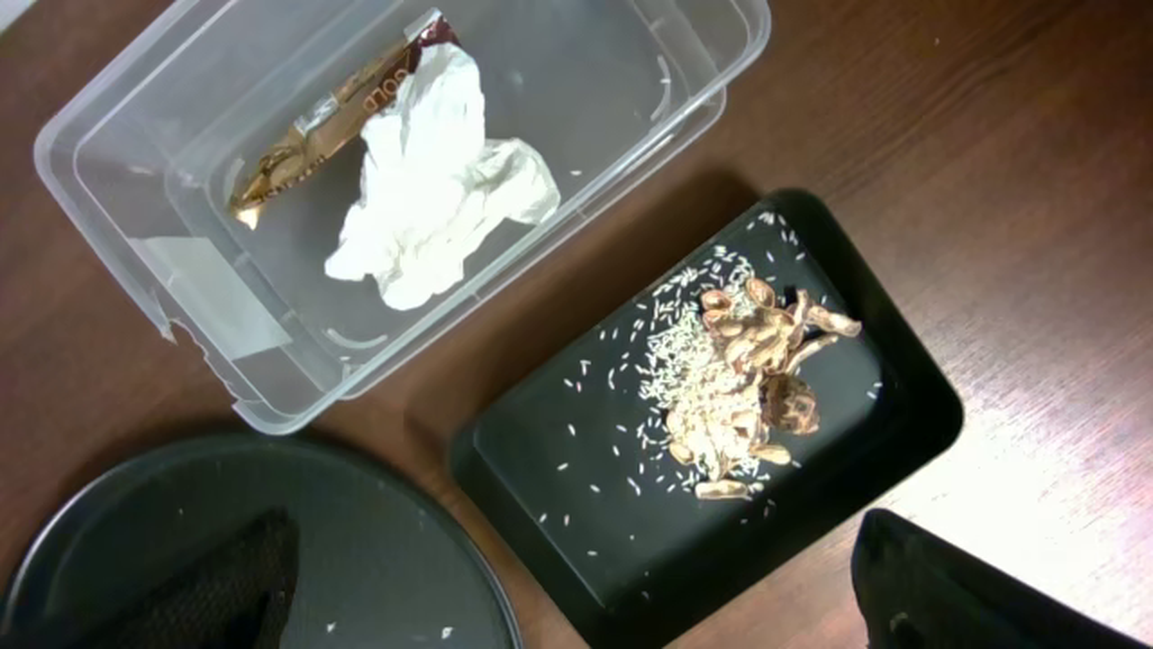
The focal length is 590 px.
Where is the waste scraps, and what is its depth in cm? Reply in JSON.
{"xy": [748, 368], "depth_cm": 37.3}
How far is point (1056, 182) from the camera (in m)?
0.366
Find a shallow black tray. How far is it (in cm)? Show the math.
Position in the image: (595, 487)
Endpoints: (530, 567), (889, 297)
Size in the image = √((889 - 530)² + (567 - 297)²) = 449 px
Actual size ≈ 28.6 cm
Distance from the camera = focal length × actual size / size in the image = 590 × 28.6 / 449 = 37.6 cm
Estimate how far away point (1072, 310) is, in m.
0.372
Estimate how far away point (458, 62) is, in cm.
31.4
